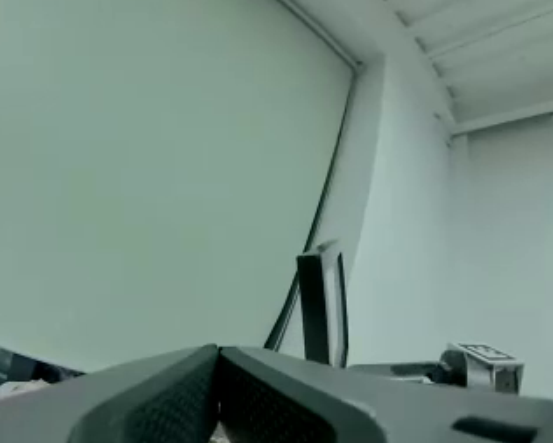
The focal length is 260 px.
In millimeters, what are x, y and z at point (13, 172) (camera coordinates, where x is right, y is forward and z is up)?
(-712, 492, 140)

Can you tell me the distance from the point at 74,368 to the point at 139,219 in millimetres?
531

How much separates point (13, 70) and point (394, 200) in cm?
159.5

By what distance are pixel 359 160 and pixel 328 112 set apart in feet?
1.05

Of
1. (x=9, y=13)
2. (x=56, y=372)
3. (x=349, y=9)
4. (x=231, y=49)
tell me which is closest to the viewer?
(x=9, y=13)

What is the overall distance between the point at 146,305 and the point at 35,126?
65.8 centimetres

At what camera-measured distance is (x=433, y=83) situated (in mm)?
1643

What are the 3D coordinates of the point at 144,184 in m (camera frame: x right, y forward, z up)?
(-0.412, 0.755, 0.119)

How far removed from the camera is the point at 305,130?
1.24 metres

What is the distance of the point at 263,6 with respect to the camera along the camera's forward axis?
1103mm

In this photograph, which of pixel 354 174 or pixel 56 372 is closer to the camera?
pixel 56 372

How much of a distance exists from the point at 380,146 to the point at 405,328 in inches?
36.56

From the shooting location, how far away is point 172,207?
2.689 ft

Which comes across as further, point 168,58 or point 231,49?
point 231,49

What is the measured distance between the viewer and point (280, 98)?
114.3 cm

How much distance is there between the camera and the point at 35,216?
0.54 m

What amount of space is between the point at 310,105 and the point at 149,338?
1245 mm

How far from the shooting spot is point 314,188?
1.28m

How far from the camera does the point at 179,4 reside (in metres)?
0.82

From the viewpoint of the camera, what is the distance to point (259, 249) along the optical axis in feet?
3.50

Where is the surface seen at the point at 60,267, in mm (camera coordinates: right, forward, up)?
(-606, 584, -136)

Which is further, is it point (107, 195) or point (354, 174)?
point (354, 174)

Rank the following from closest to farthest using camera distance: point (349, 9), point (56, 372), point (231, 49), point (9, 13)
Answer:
point (9, 13), point (56, 372), point (231, 49), point (349, 9)
